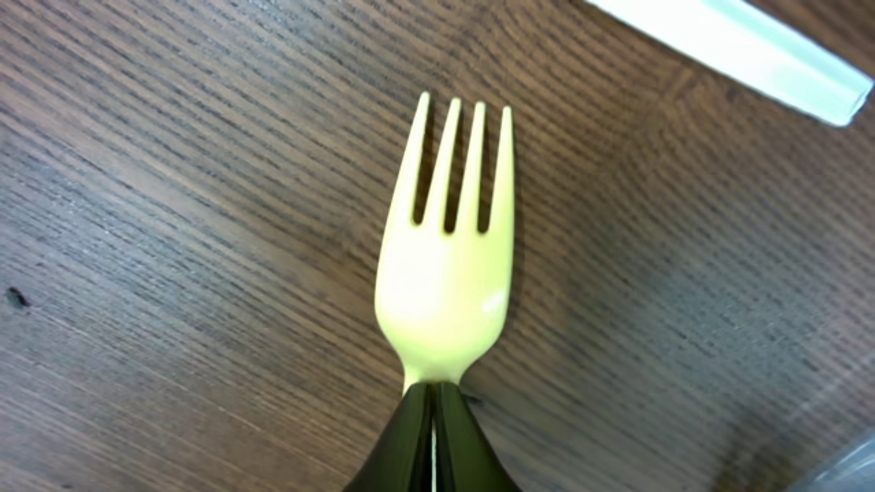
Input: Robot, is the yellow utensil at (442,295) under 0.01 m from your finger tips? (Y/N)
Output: N
